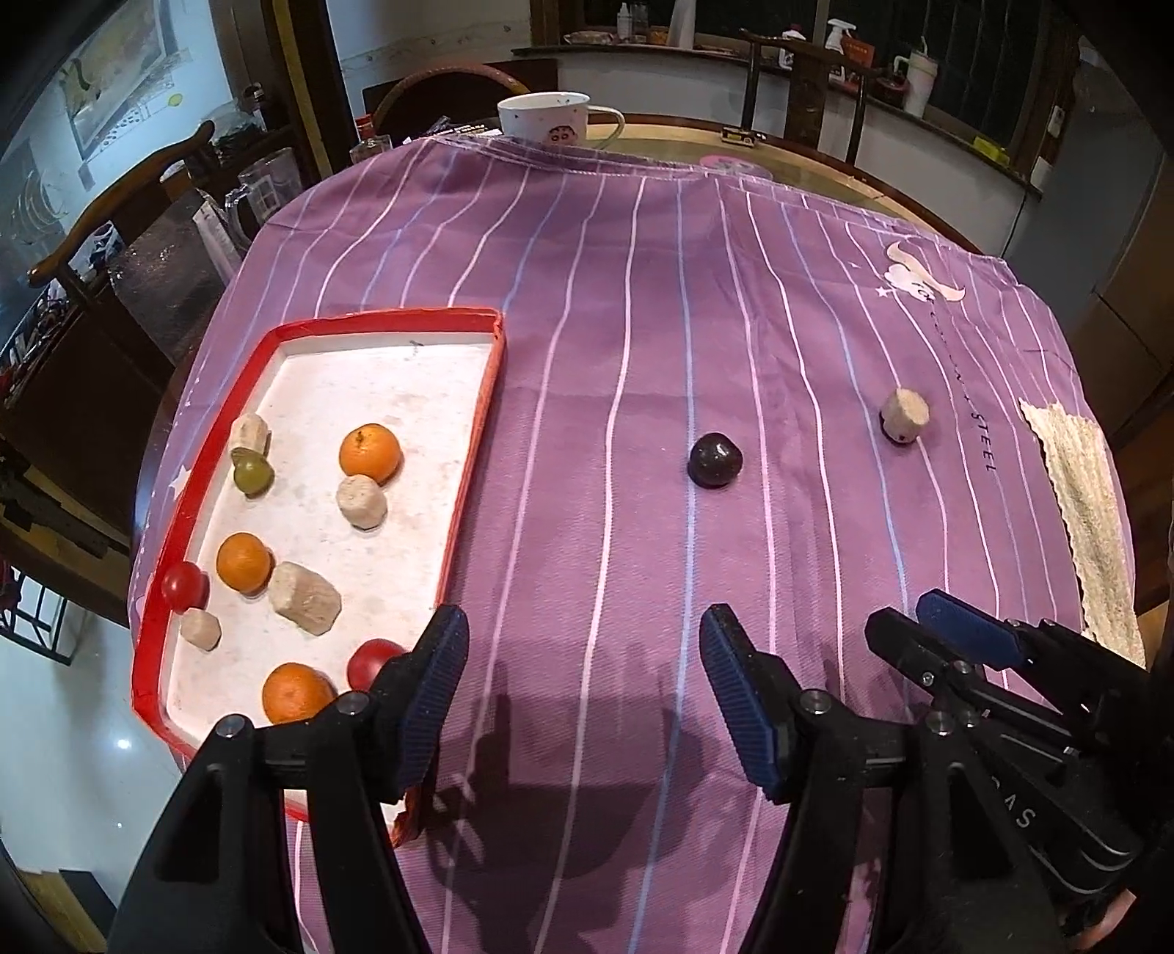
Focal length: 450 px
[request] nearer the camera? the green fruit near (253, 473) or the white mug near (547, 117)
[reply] the green fruit
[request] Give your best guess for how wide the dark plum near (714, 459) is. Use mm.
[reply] approx. 30mm
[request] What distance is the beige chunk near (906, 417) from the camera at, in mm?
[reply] approx. 228mm
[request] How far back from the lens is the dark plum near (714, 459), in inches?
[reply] approx. 8.8in
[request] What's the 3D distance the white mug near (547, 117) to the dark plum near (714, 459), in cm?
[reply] approx. 40.4cm
